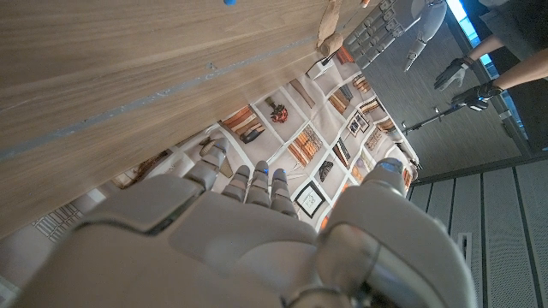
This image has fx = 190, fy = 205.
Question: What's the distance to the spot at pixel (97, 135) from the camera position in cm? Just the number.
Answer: 28.1

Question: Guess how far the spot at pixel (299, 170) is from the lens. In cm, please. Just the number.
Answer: 74.8

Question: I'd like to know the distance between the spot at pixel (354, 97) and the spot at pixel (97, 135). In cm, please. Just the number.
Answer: 112.9

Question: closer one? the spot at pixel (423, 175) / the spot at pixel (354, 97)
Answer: spot at pixel (354, 97)

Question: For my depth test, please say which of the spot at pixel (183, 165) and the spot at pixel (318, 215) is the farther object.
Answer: spot at pixel (318, 215)

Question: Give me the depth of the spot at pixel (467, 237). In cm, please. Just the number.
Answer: 143.7

